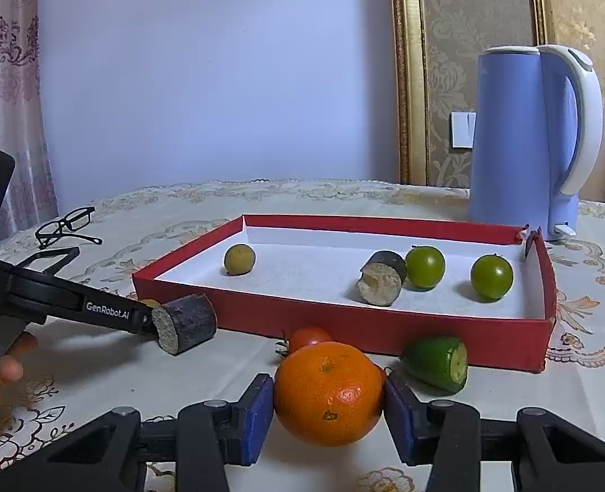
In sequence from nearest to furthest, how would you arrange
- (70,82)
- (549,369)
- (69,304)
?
(69,304), (549,369), (70,82)

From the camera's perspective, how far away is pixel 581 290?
303 mm

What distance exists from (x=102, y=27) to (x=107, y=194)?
581mm

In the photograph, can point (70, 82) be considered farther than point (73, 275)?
Yes

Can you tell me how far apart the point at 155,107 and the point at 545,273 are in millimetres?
1206

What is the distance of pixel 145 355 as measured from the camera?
0.894 feet

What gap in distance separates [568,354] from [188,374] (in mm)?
244

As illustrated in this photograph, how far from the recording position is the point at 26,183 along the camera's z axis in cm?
128.3

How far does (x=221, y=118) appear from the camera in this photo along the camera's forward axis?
45.98 inches

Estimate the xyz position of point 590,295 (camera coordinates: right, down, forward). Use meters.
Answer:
(0.244, 0.037, 0.293)

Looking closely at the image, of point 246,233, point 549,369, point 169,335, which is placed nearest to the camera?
point 549,369

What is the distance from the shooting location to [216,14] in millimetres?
1076

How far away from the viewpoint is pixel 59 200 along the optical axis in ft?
4.54

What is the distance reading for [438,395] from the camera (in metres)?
0.21

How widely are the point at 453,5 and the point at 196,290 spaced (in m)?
0.96

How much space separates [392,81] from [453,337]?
3.149 ft

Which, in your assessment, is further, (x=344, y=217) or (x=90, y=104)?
(x=90, y=104)

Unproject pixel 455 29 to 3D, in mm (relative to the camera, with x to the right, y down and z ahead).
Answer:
(363, -540, 883)

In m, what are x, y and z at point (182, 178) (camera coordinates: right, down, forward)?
(-0.370, -0.212, 1.245)

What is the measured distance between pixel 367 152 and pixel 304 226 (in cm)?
71.2

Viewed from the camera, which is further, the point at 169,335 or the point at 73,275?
the point at 73,275

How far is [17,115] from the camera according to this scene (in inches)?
47.20

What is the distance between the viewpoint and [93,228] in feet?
2.20
